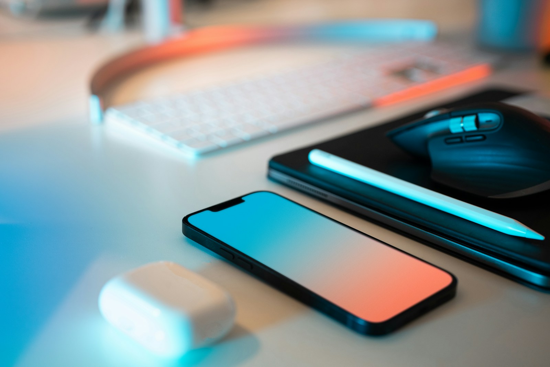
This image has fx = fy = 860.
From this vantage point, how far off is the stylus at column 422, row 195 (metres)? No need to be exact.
0.47 meters
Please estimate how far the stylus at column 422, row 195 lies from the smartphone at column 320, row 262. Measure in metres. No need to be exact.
0.08 meters
